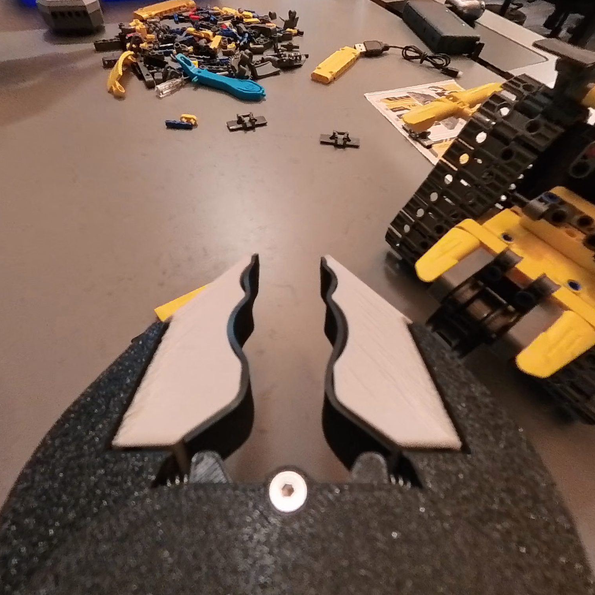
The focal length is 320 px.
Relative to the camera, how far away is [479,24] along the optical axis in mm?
491

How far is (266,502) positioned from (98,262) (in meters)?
0.212

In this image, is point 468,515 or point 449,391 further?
point 449,391

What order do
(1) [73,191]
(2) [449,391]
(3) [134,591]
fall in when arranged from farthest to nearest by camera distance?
(1) [73,191], (2) [449,391], (3) [134,591]

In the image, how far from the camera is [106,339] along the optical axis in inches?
7.22

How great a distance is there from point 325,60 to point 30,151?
32.4 centimetres

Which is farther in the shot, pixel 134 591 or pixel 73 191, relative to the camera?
pixel 73 191

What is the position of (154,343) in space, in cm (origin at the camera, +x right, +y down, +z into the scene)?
(-3.9, 1.2, 8.7)

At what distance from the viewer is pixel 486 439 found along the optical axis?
0.065 m

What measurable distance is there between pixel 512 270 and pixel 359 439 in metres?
0.115

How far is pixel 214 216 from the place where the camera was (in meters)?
0.240

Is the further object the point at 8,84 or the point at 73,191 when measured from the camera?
the point at 8,84

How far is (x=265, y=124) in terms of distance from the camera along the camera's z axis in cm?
30.7

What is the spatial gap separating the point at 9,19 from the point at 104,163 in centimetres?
33.3

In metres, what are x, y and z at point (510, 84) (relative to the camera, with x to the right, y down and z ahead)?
(0.102, -0.103, 0.151)

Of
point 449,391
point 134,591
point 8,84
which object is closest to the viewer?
point 134,591

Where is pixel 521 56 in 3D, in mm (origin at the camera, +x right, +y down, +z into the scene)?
(312, -336, 435)

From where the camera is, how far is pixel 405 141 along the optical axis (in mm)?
310

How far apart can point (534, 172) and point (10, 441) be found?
0.289m

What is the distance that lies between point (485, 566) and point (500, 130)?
0.174 metres

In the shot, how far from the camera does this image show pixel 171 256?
21.8cm

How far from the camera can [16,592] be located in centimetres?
4.5

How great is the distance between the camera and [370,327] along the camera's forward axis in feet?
0.306
